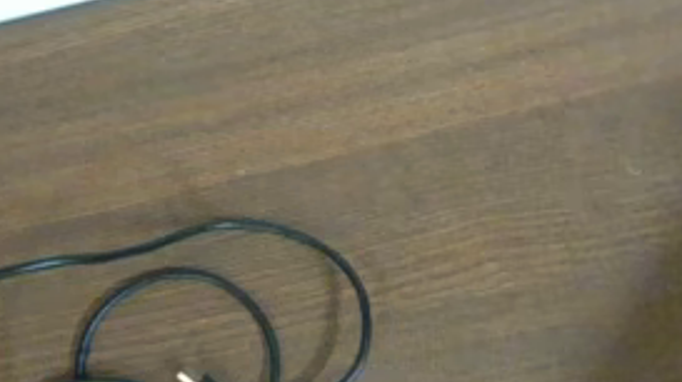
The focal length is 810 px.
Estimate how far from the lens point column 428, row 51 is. Close to 545 mm.
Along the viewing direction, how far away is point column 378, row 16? It's roughly 552 mm from the lens.
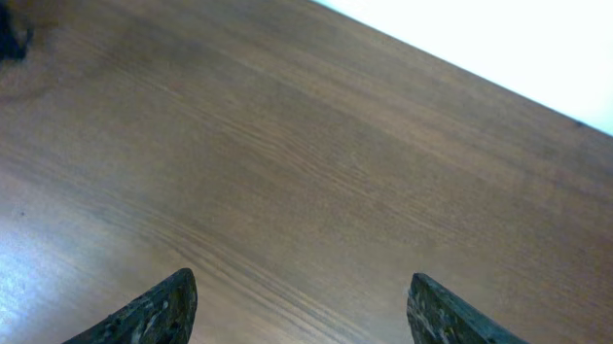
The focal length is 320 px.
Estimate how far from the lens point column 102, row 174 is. Close to 406 mm.
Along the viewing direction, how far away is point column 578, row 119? It's roughly 456 mm from the lens.
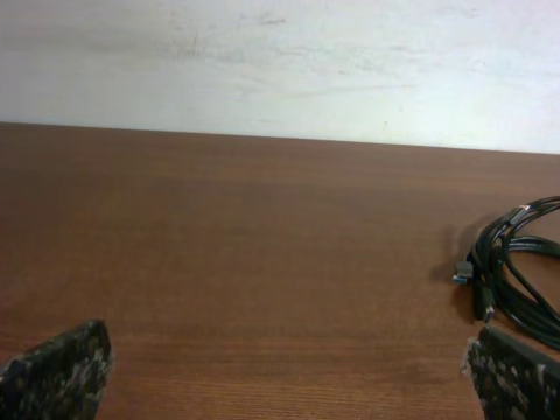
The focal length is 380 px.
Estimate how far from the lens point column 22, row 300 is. Close to 315 mm.
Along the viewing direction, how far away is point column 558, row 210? It's roughly 451 mm from the lens.
